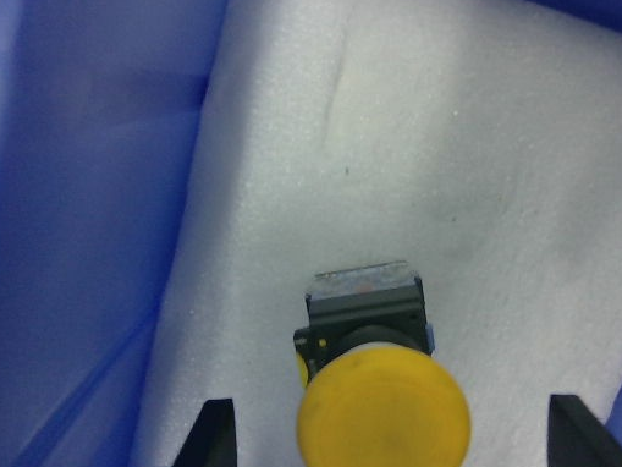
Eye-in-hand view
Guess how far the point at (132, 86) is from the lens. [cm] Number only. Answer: 12.4
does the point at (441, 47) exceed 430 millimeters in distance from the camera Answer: No.
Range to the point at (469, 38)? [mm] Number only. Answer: 175
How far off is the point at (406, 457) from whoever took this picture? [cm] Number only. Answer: 12.2
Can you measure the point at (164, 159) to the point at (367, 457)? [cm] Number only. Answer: 9.4
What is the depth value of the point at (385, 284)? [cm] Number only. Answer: 16.8
